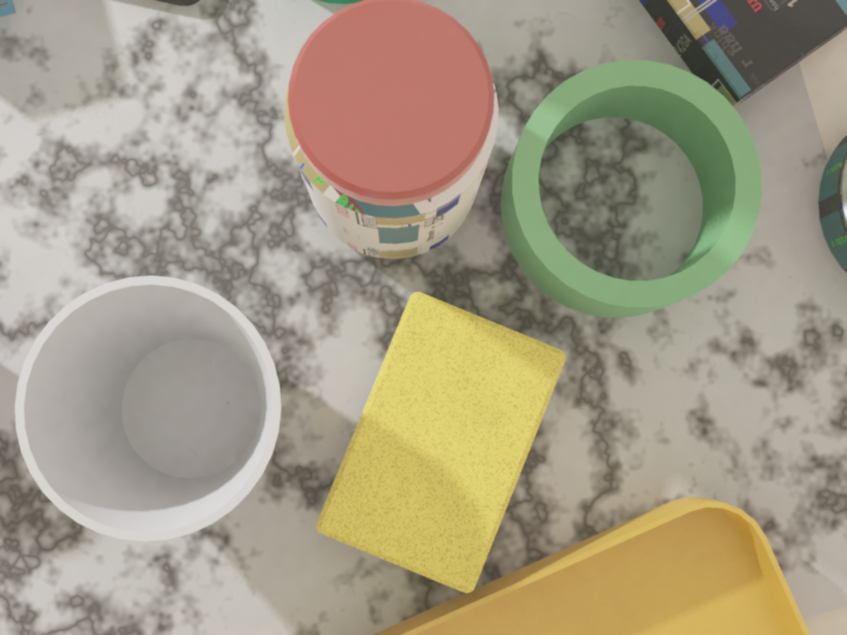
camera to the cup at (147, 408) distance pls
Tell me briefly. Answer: Maybe 47.4 cm.
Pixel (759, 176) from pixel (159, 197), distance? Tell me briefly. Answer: The distance is about 24.4 cm.
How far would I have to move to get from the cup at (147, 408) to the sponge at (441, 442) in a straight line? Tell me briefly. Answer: They're about 12.5 cm apart.
